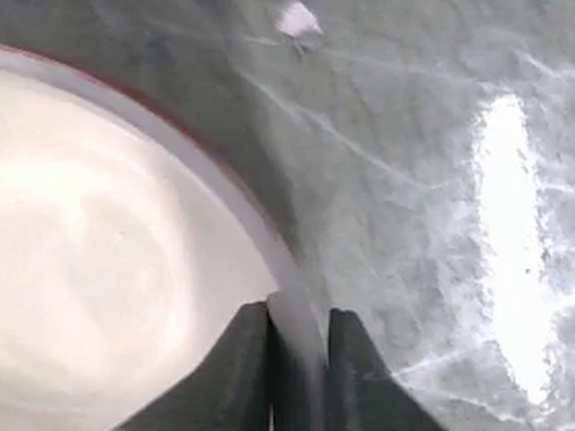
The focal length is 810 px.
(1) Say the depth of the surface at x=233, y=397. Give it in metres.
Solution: Estimated at 0.099 metres.
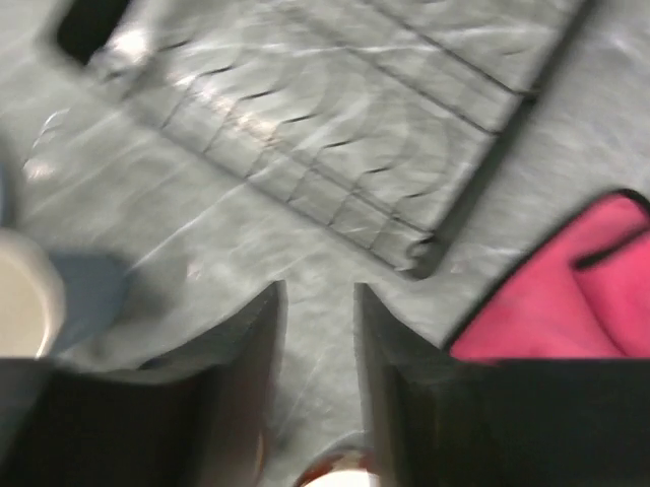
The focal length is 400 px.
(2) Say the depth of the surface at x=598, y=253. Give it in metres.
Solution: Estimated at 0.310 metres.
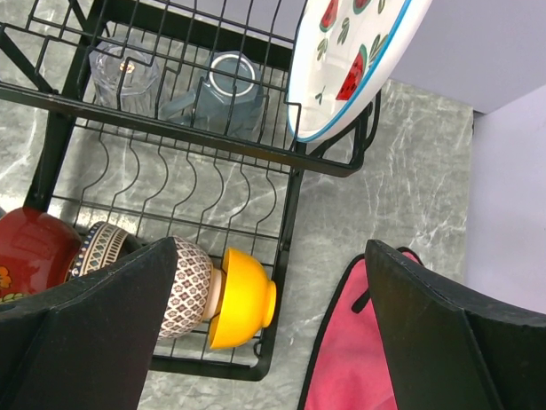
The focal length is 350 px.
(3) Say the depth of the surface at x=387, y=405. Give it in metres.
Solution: Estimated at 0.449 metres.
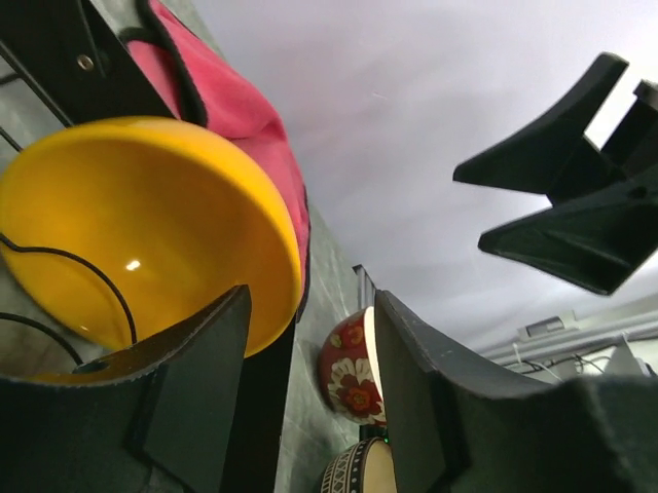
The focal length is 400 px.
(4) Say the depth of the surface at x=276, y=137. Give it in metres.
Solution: Estimated at 0.400 metres.
